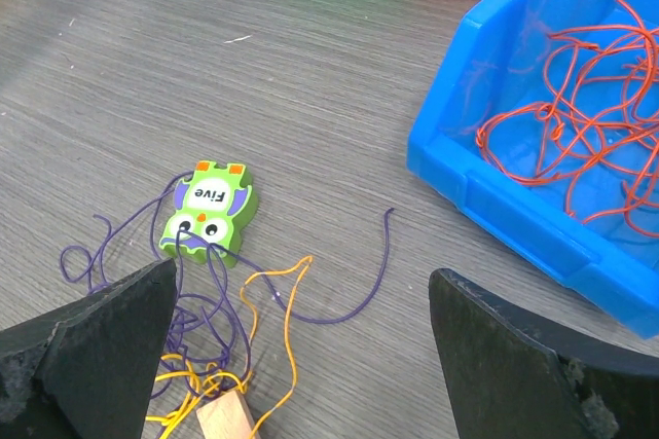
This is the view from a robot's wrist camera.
How should I move, left or right, to get my gripper in line with the green owl block @ (214,197)?
Answer: Left.
How far to the side of the end effector does the wooden block @ (225,419) lie?
Answer: Left by 4.1cm.
What forward distance along the approach axis separates the fingertips from the green owl block @ (214,197)?
Answer: 12.0cm.
Fingertips: closer than 7.3cm to the blue bin @ (634,272)? Write 1 for yes and 0 for no.
Answer: 0
depth from camera for the wooden block @ (225,419)
Answer: 23.4cm.
